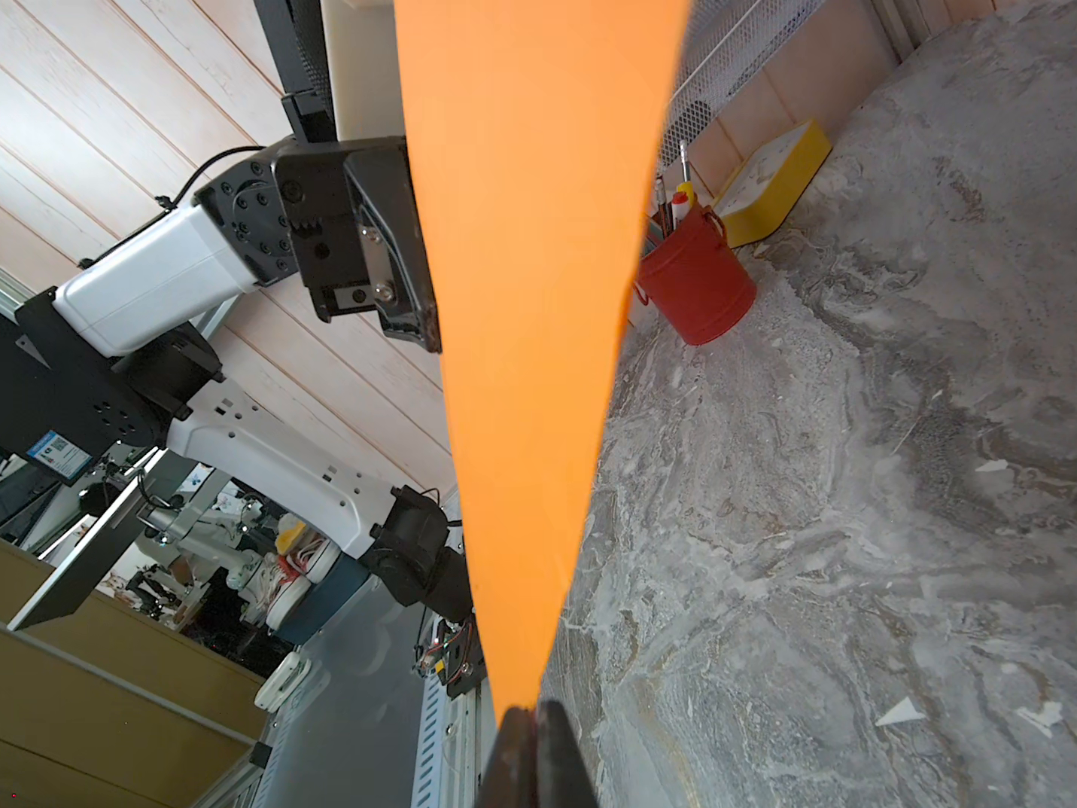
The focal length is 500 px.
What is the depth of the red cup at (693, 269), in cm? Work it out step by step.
Real span ≈ 11.3 cm
Edge pixels: (666, 239), (738, 320)
Span in pixels = √((738 - 666)² + (320 - 239)²) = 108 px
Distance = focal length · real span / span in pixels = 500 · 11.3 / 108 = 52.3 cm
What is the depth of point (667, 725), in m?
0.320
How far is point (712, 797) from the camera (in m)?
0.274
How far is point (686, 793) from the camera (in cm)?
28.6
